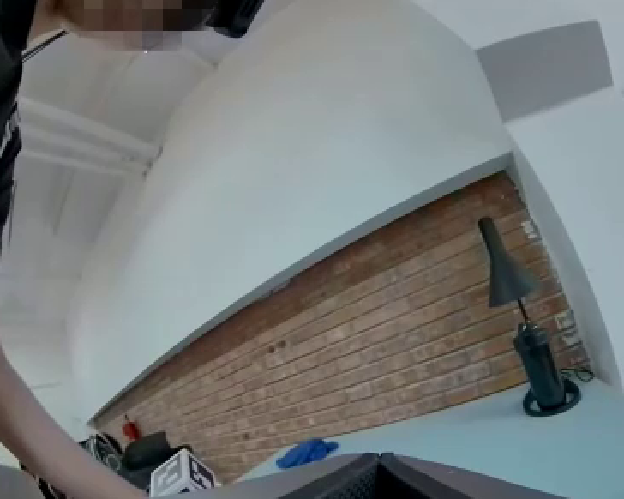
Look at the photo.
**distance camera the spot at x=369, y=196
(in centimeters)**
Roughly 82.6 cm

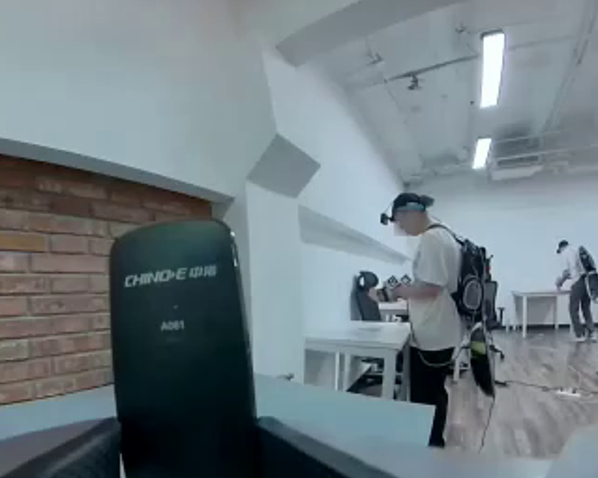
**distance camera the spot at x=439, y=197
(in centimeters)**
Roughly 547.1 cm

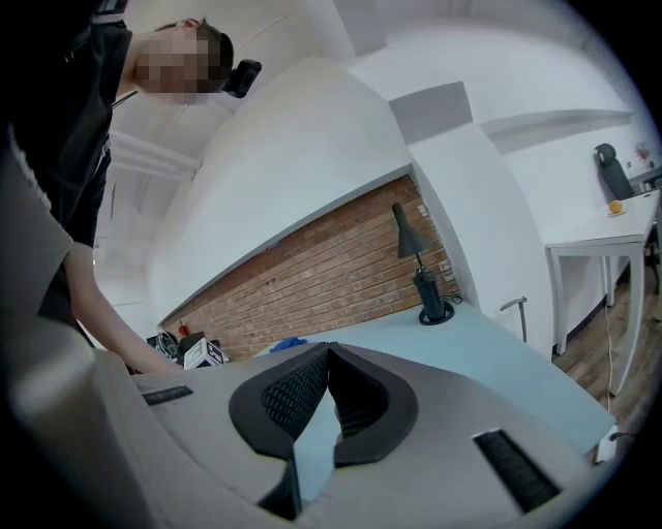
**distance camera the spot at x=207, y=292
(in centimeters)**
Roughly 143.2 cm

